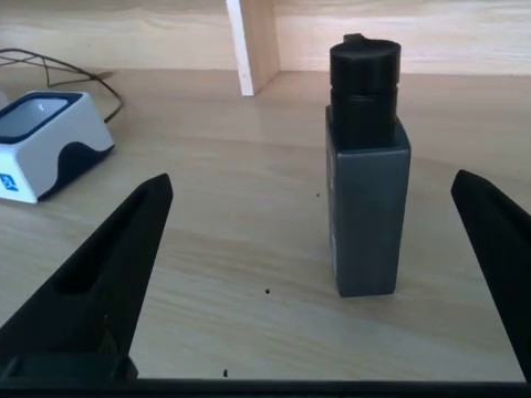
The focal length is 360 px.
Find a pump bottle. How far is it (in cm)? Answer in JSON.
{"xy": [366, 210], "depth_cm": 17.7}
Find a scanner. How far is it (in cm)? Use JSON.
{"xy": [31, 144], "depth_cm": 32.2}
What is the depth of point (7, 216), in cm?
33.2
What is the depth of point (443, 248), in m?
0.25
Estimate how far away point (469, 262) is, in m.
0.23
